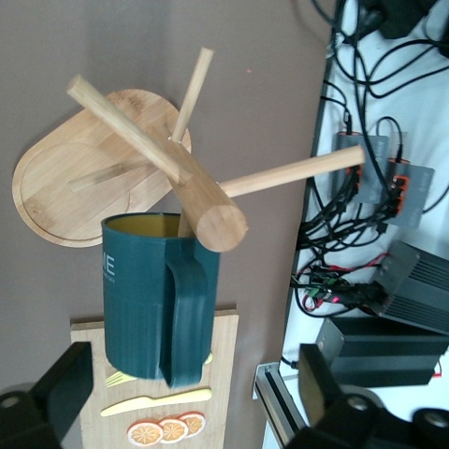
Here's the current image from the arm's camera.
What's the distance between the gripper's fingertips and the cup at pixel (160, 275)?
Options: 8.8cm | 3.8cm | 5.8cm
5.8cm

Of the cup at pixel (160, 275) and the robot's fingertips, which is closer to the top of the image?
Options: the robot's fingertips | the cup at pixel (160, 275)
the cup at pixel (160, 275)

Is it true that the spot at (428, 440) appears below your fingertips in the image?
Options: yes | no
yes

